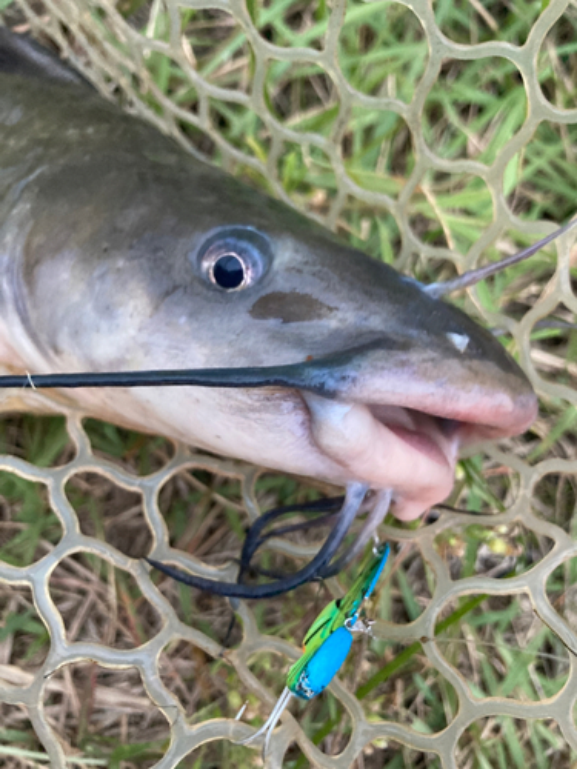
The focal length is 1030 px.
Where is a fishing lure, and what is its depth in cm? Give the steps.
Location: (328, 642)
Edge pixels: (263, 751), (388, 545)
Size in the image = sqrt((388 - 263)^2 + (751 - 545)^2) = 241 px
True size: about 6.0 cm
Depth = focal length * true size / size in the image = 1030 * 6.0 / 241 = 25.6 cm
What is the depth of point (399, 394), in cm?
22.6
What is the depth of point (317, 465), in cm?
24.6
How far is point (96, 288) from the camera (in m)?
0.250
